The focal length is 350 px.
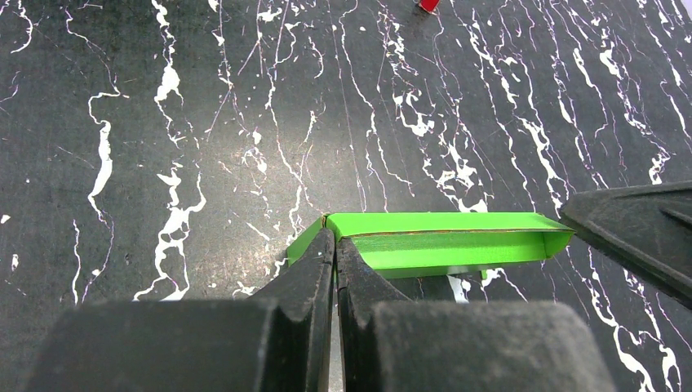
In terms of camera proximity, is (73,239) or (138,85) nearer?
(73,239)

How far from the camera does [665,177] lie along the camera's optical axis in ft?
1.249

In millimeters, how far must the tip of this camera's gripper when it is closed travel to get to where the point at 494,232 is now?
78

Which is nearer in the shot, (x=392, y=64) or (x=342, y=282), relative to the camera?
(x=342, y=282)

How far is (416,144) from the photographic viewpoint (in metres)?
0.286

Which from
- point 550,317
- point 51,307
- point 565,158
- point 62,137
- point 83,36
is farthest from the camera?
point 565,158

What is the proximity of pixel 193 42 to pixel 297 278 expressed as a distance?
0.742 feet

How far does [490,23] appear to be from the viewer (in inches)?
14.56

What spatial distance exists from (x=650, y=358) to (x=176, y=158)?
0.402 m

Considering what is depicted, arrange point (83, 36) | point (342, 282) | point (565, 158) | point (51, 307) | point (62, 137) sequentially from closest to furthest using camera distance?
point (342, 282) → point (51, 307) → point (62, 137) → point (83, 36) → point (565, 158)

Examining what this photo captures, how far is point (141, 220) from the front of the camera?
8.02 inches

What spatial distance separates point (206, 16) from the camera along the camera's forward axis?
0.860 feet

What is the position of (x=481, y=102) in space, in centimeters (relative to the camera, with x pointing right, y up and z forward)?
(13.2, 9.0, 32.6)

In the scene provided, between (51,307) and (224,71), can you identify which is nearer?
(51,307)

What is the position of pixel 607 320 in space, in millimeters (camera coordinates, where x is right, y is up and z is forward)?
(223, -101, 290)

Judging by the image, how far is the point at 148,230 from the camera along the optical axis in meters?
0.203

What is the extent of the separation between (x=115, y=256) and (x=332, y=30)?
0.767 feet

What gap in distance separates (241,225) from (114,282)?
2.91 inches

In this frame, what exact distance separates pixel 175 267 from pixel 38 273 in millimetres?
65

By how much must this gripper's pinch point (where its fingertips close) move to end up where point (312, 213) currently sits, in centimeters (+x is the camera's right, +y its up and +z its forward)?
(-1.6, 0.8, 8.9)

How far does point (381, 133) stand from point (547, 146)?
0.578ft

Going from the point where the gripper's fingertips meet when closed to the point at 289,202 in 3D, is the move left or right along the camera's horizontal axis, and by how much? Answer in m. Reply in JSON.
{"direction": "left", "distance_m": 0.031}

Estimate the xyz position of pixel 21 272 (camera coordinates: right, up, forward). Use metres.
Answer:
(-0.163, -0.037, 0.178)

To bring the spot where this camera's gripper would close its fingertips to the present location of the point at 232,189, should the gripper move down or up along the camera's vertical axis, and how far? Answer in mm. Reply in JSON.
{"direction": "up", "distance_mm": 24}

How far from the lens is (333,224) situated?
0.485ft

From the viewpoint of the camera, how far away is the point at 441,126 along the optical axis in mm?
300

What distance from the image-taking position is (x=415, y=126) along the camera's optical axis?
29.1 cm
